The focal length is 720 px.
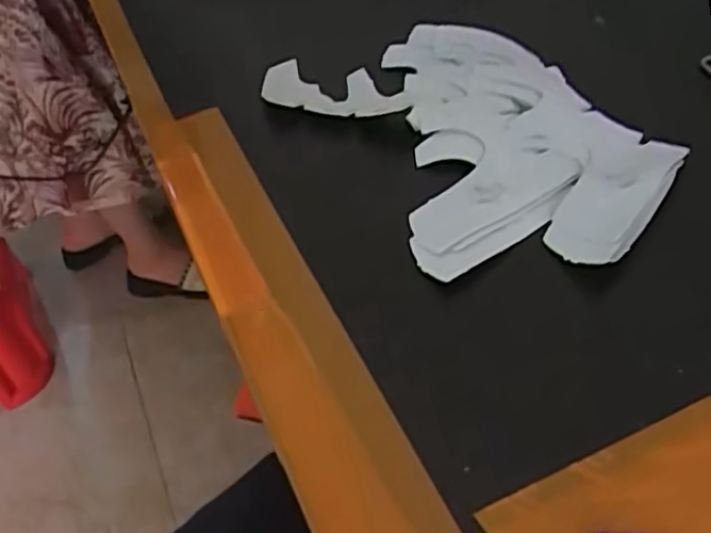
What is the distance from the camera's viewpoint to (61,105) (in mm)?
1010

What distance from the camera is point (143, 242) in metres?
1.36

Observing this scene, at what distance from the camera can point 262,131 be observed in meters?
0.46

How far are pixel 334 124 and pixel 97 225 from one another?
3.516 ft

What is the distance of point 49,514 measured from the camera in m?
1.05

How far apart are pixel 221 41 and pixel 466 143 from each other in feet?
1.51

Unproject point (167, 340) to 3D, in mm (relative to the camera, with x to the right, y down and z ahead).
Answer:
(-338, 133, 1300)

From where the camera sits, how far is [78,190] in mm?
1090

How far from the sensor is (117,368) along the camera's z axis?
117.9 cm

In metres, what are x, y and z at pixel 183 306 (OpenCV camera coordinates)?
(-0.311, 0.072, 1.305)

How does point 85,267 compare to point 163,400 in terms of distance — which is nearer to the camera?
point 163,400

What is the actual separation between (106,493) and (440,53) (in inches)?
34.50

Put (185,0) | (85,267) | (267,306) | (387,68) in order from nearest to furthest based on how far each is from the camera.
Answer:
(267,306)
(387,68)
(185,0)
(85,267)

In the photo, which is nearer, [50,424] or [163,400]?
[50,424]

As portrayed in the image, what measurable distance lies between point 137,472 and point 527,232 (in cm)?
90.0

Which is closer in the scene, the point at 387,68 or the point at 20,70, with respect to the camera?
the point at 387,68

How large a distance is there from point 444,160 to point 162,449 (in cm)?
99.0

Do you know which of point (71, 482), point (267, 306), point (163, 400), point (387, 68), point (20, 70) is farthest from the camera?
point (163, 400)

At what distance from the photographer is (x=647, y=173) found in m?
0.34

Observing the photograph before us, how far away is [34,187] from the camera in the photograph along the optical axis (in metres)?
1.08

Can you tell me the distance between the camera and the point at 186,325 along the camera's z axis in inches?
50.80

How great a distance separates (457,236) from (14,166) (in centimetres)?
91.4

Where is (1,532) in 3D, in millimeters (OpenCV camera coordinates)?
(-507, 380, 1034)
